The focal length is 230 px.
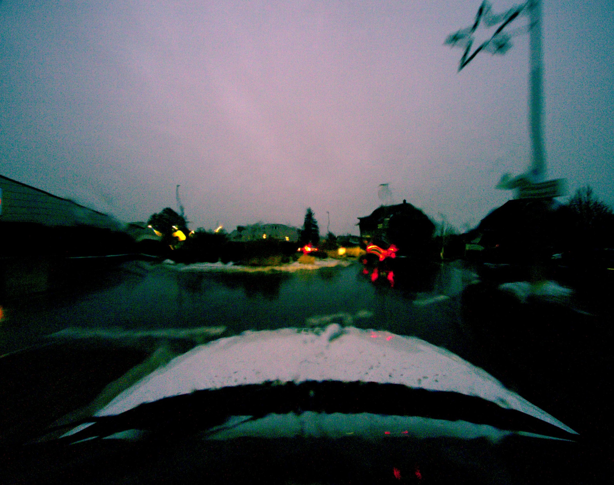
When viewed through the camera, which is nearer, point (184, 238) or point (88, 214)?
point (184, 238)

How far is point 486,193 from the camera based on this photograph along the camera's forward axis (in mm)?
4712

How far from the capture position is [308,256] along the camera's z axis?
13677 millimetres

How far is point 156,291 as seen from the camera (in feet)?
22.2

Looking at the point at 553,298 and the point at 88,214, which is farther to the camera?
the point at 88,214

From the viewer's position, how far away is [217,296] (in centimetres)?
618

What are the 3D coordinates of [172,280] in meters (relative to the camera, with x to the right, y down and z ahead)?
(-8.25, 2.32, 13.69)

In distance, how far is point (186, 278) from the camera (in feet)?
45.2

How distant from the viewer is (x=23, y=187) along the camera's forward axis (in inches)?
866

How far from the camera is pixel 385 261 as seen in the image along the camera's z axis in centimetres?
1733

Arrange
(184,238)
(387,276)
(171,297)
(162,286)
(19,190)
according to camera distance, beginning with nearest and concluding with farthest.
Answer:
(171,297) → (162,286) → (184,238) → (387,276) → (19,190)

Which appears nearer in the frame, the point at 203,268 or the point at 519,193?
the point at 519,193

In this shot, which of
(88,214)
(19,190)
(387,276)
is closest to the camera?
(387,276)

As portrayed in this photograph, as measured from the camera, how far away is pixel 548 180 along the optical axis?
4224mm

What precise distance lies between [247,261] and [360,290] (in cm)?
739

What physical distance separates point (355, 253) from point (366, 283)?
24.6 meters

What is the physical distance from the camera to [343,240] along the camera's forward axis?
1921 inches

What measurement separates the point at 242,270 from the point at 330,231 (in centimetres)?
4176

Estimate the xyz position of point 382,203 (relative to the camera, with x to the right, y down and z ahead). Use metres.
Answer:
(8.46, -4.46, 27.37)

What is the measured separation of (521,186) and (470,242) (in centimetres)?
1598

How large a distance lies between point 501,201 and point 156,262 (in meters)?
15.8

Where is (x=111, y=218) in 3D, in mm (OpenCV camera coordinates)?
(-24267, -2754, 27927)

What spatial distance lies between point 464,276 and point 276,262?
49.9 ft
